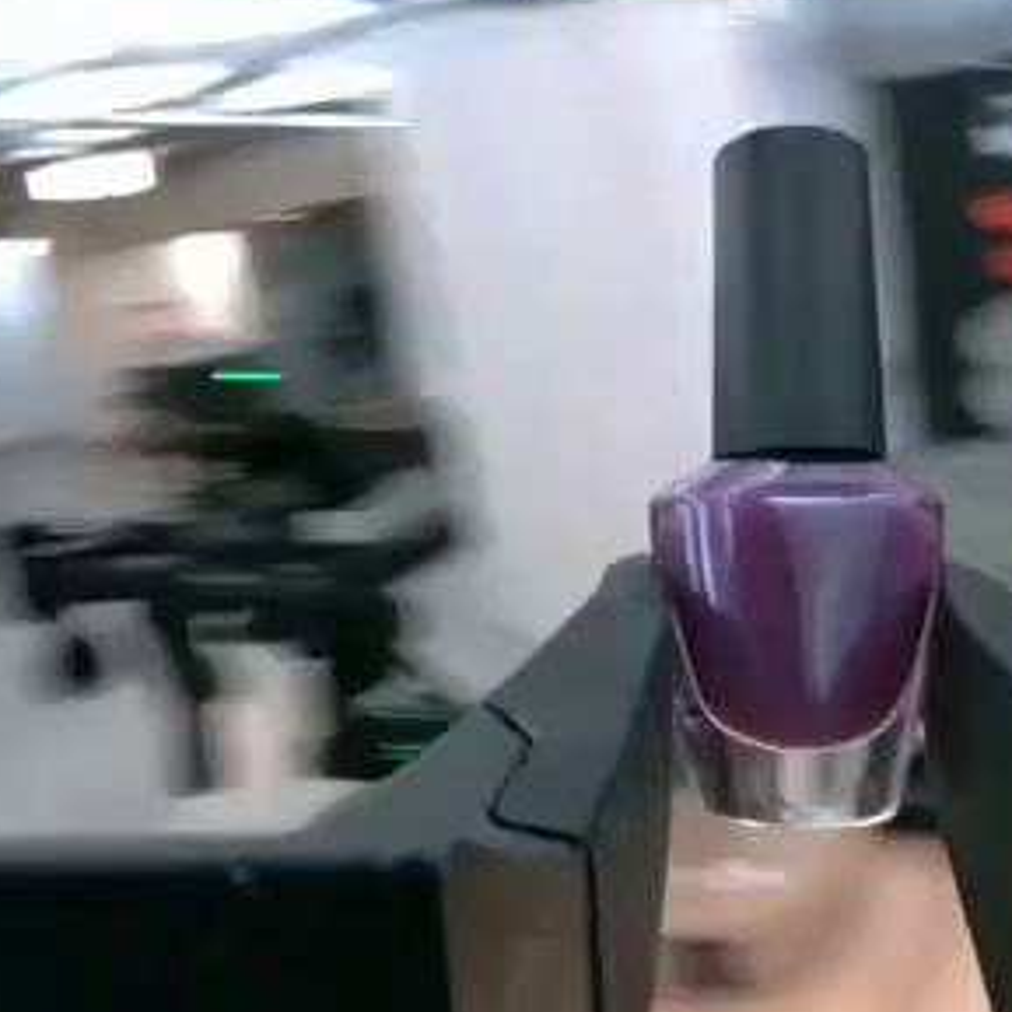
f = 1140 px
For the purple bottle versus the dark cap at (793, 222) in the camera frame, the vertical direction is down.
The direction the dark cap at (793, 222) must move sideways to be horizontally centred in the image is left.
